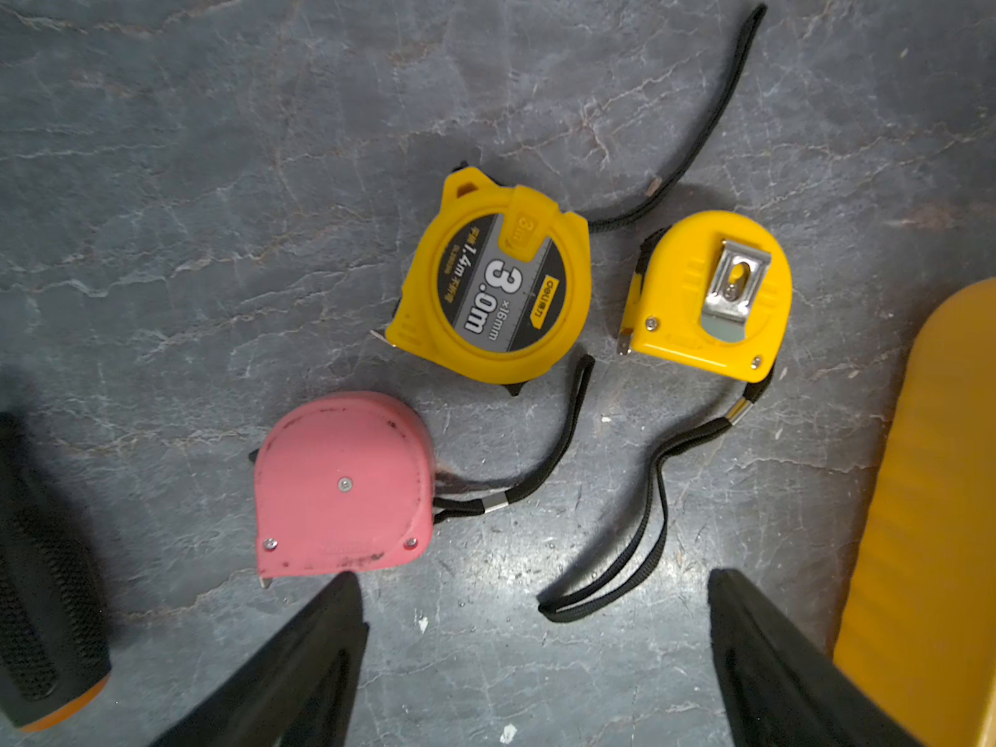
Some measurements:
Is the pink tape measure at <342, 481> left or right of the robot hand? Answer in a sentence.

In the photo, the pink tape measure at <342, 481> is found to the left of the gripper.

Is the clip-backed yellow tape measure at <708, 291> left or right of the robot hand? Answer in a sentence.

In the photo, the clip-backed yellow tape measure at <708, 291> is found to the right of the gripper.

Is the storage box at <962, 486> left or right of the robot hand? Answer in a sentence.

In the photo, the storage box at <962, 486> is found to the right of the gripper.

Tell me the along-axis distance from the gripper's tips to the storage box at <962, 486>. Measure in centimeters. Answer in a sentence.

To be level with the storage box at <962, 486>, the gripper must still advance 5.4 cm.

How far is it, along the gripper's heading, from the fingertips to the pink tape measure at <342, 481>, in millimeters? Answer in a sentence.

The pink tape measure at <342, 481> lies ahead of the gripper tips, along the gripper axis, by 47 mm.

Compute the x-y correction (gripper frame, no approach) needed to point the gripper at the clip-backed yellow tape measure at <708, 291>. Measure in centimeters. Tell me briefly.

It's 6.2 cm to the right and 4.3 cm up.

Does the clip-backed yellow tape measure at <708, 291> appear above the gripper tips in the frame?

Yes.

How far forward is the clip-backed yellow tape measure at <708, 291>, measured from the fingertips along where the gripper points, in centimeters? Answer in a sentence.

The gripper's remaining advance to be level with the clip-backed yellow tape measure at <708, 291> is 8.0 cm.

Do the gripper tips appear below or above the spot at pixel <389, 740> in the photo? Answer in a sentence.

In the photo, the gripper tips are above the spot at pixel <389, 740>.

